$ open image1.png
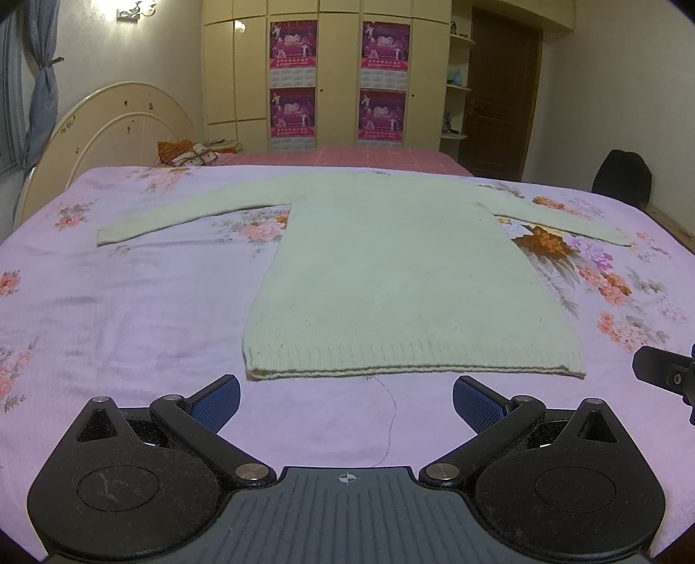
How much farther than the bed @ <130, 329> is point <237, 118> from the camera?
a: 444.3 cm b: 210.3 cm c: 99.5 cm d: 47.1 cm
b: 210.3 cm

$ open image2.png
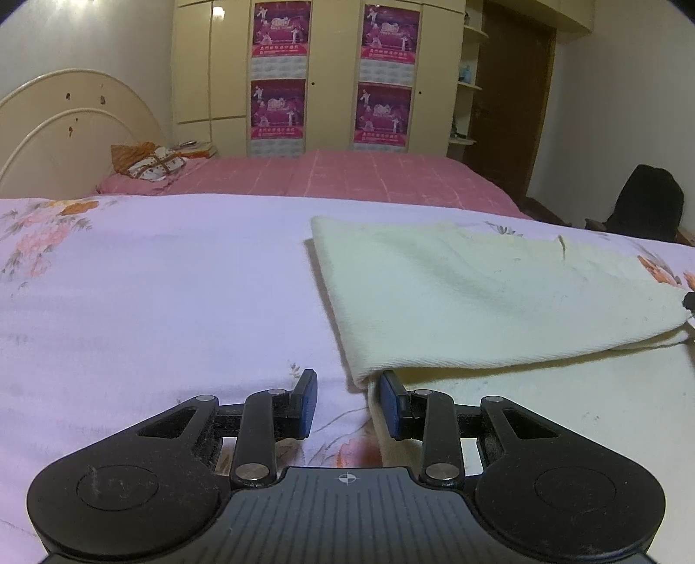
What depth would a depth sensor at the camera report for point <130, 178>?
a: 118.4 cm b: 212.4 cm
a: 118.4 cm

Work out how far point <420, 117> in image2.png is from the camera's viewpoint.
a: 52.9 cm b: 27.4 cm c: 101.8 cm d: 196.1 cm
d: 196.1 cm

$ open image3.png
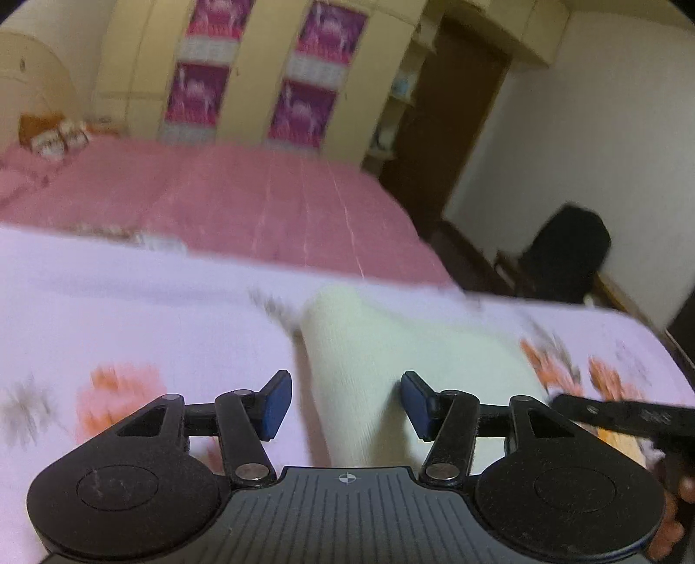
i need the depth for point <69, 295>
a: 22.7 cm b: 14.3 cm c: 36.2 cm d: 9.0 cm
b: 14.3 cm

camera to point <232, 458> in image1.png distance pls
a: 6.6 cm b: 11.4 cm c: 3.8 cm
a: 6.6 cm

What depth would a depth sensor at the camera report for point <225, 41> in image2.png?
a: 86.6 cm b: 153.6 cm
b: 153.6 cm

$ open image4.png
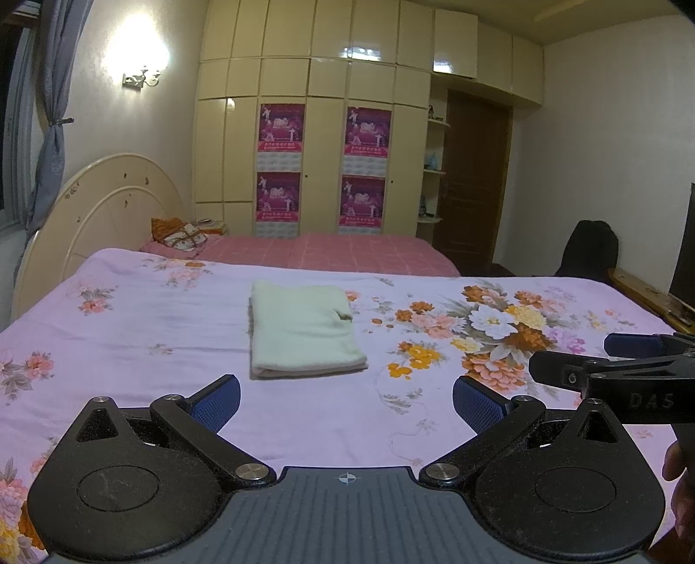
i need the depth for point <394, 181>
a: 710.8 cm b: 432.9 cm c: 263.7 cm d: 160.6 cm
c: 263.7 cm

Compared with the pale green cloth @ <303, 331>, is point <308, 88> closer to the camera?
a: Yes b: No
b: No

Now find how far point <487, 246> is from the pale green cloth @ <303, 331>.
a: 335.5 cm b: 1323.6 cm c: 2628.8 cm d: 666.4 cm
a: 335.5 cm

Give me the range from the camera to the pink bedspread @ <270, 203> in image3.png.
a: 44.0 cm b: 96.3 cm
b: 96.3 cm

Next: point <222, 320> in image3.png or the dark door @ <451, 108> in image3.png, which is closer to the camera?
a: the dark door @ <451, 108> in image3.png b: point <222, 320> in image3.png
b: point <222, 320> in image3.png

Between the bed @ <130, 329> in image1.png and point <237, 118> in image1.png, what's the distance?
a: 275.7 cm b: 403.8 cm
a: 275.7 cm

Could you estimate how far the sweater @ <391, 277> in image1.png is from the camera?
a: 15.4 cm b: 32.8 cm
b: 32.8 cm

